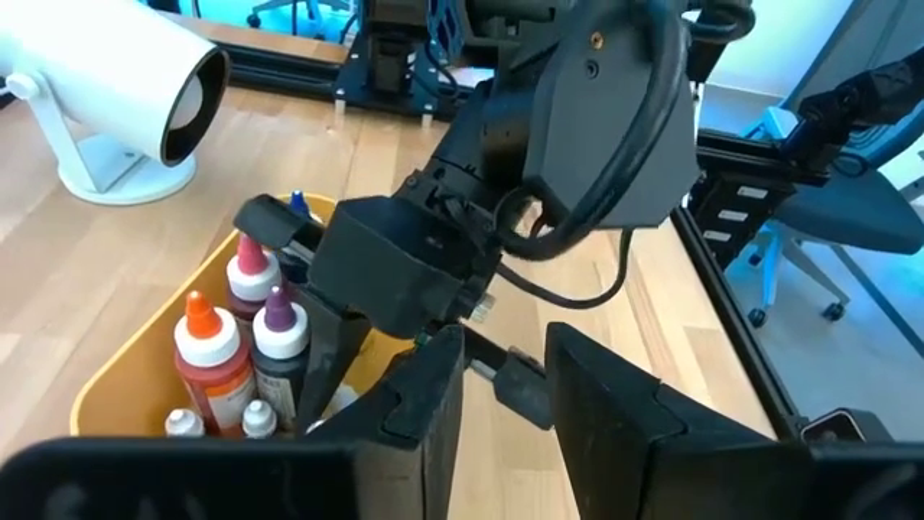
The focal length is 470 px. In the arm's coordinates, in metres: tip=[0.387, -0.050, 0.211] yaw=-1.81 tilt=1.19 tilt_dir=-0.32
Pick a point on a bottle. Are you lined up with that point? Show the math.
Bottle: at (212, 351)
Going straight down, the gripper lands: below the image
Offset right in the image ~ -0.112 m
Offset up in the image ~ 0.070 m
Image right, in the arm's axes = (cos(yaw), sin(yaw)) = (cos(-1.81), sin(-1.81)) = (-0.237, -0.972)
Image up, in the arm's axes = (-sin(yaw), cos(yaw)) = (0.972, -0.237)
Move = offset right * image right + offset up * image up = -0.112 * (-0.237, -0.972) + 0.070 * (0.972, -0.237) = (0.095, 0.092) m
Target = tip + move = (0.387, -0.050) + (0.095, 0.092) = (0.482, 0.042) m
Length of the move = sqrt(0.095**2 + 0.092**2) = 0.132 m
Lined up (within 0.02 m)? 0.132 >= 0.02, so no
